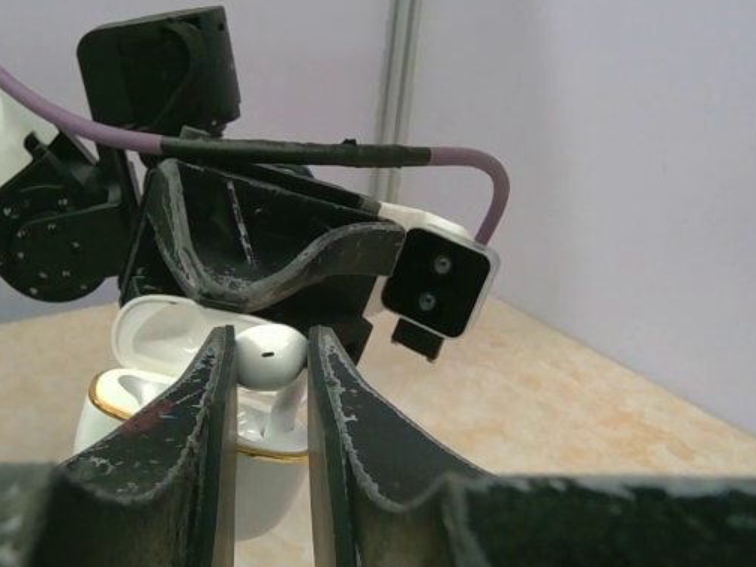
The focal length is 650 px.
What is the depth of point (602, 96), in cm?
67.1
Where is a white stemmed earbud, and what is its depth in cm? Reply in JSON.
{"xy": [270, 344], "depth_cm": 14.1}
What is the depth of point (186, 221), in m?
0.195
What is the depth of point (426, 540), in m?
0.045
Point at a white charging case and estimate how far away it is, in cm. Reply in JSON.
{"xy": [165, 324], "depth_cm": 16.3}
